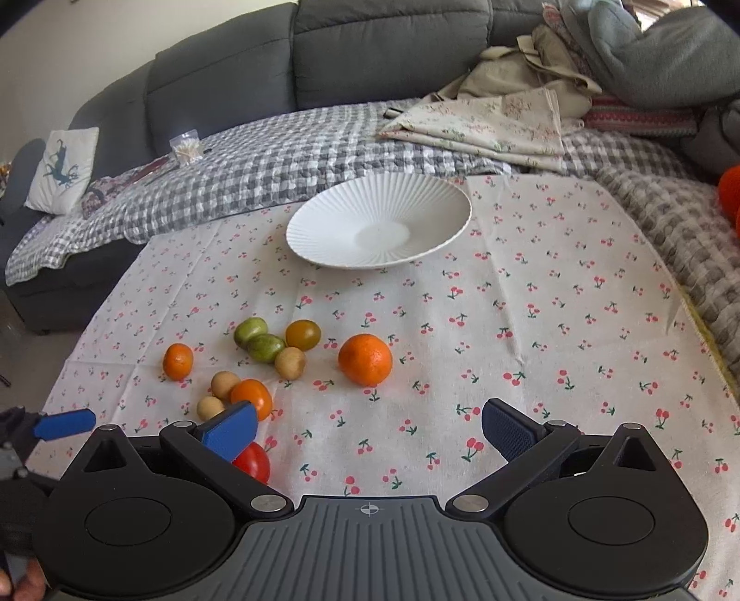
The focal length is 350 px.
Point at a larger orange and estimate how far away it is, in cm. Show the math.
Pixel: (366, 359)
Edge pixels: (345, 342), (386, 378)
Apparent size = √((386 − 345)² + (378 − 342)²) = 55 px
Real size ≈ 4.1 cm
Distance from the camera = focal length × real size ÷ apparent size = 350 × 4.1 ÷ 55 = 26.1 cm
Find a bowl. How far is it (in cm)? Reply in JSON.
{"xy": [379, 224], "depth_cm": 42.9}
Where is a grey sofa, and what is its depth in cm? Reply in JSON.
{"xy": [389, 51], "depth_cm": 72.8}
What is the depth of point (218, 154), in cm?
64.4
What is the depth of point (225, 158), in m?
0.59
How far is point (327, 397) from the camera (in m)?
0.27
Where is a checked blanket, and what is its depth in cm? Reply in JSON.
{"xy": [296, 153], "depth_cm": 53.8}
